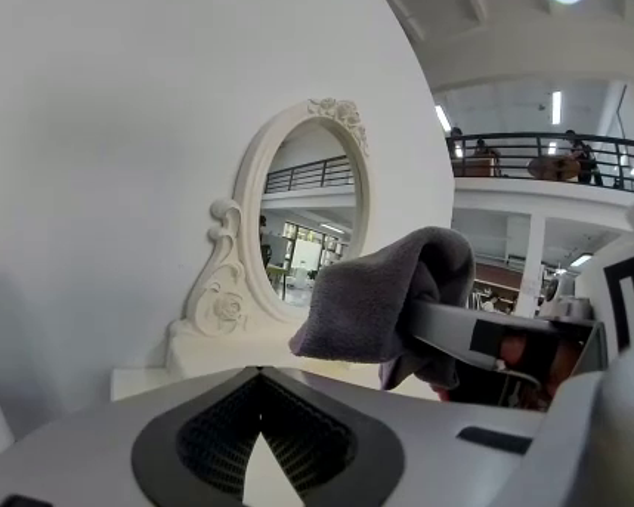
- the point at 188,244 vs the point at 352,247 farther: point at 352,247
- the point at 353,340 vs the point at 141,157 farther: point at 141,157
- the point at 206,145 vs the point at 367,70 farther: point at 367,70
- the point at 389,164 distance from lens (cm): 94.1
